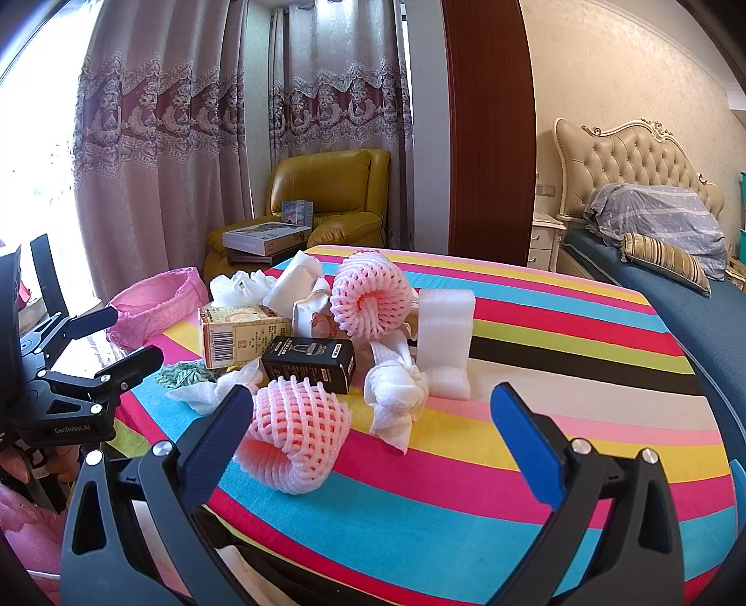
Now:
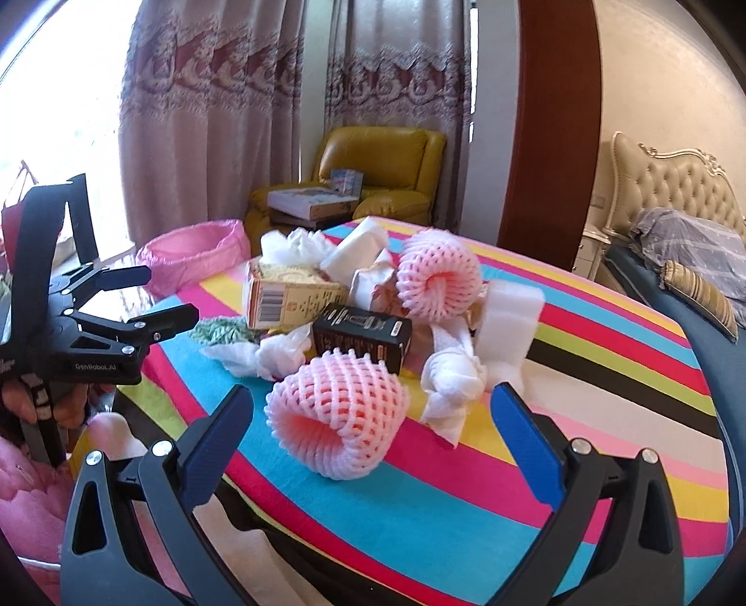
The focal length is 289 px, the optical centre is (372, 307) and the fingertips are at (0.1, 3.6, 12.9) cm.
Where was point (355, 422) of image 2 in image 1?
[294, 439]
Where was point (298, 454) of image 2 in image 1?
[258, 475]
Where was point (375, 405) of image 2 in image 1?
[311, 422]
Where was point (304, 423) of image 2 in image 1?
[258, 446]
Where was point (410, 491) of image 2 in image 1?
[366, 498]
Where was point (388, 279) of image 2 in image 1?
[324, 306]
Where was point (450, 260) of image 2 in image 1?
[374, 280]
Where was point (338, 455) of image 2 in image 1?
[289, 471]
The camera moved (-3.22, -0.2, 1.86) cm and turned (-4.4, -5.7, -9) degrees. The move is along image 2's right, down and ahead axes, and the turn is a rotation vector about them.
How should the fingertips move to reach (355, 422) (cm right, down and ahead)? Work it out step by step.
Same point in image 1: (294, 439)
Lens distortion: too large to triangulate
Depth ~ 15.2 cm
Right of the camera ~ -0.9 cm
Down from the camera ~ 6.5 cm
From the fingertips = (right, down, depth) - fingertips = (-0.9, 6.5, 15.2) - (0.1, 3.6, 12.9) = (-1.0, 2.9, 2.3) cm
Would the fingertips close on that exact spot? no
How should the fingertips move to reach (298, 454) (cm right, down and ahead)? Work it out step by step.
Same point in image 1: (258, 475)
Lens distortion: too large to triangulate
Depth ~ 16.5 cm
Right of the camera ~ -4.8 cm
Down from the camera ~ 9.6 cm
From the fingertips = (right, down, depth) - fingertips = (-4.8, 9.6, 16.5) - (0.1, 3.6, 12.9) = (-4.9, 6.0, 3.6) cm
Would the fingertips close on that exact spot? no
